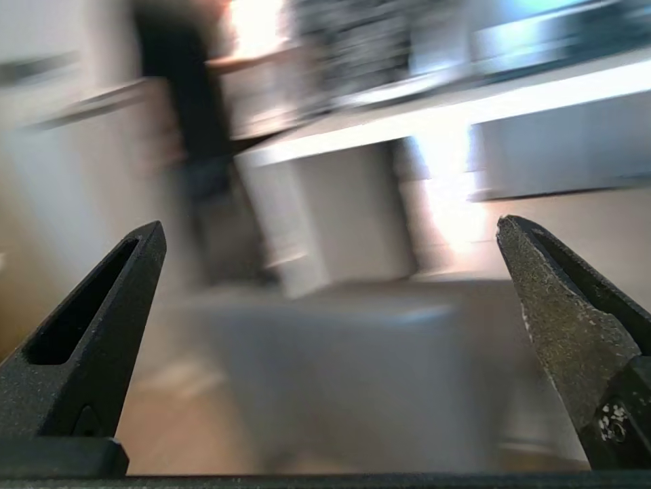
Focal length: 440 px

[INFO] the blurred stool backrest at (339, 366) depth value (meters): 0.4
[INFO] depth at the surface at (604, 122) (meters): 2.1
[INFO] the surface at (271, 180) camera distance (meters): 1.1
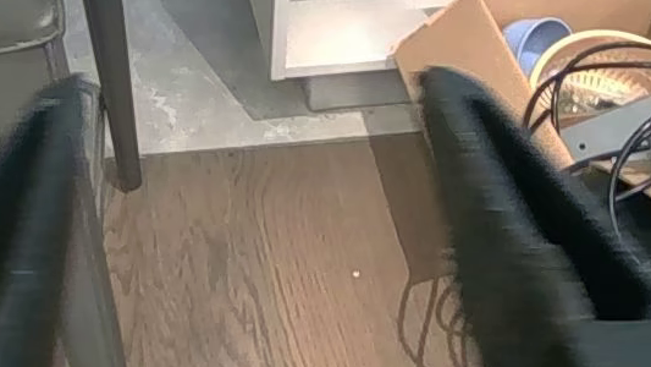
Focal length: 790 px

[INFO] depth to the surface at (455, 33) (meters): 0.9
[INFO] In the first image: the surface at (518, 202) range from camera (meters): 2.4
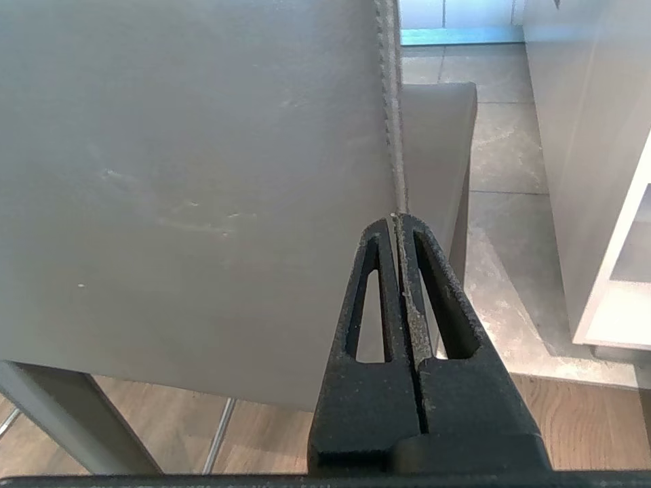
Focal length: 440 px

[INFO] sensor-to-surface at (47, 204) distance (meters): 0.2
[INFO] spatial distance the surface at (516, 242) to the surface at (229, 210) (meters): 1.0
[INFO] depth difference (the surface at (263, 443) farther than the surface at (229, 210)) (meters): 0.6
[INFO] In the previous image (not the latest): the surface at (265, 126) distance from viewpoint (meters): 1.1
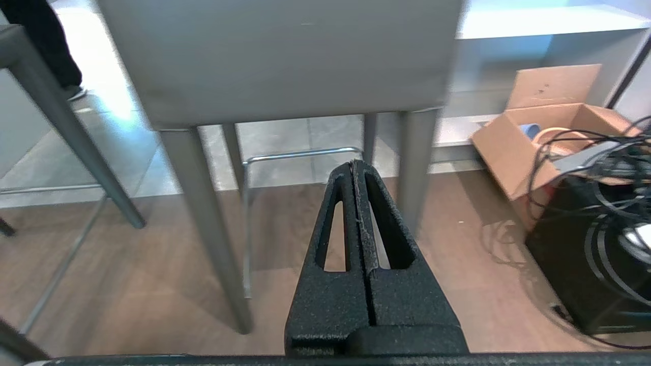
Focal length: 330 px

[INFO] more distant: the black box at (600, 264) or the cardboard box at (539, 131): cardboard box
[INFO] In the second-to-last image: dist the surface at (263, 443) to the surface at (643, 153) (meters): 0.7
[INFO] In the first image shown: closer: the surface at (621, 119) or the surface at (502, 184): surface at (621, 119)
